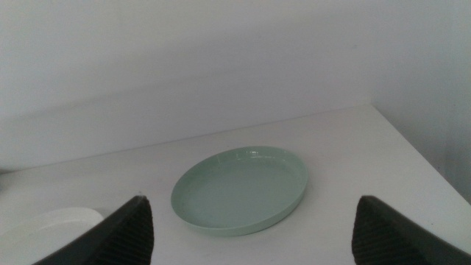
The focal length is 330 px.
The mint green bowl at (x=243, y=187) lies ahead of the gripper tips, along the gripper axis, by 305 mm.
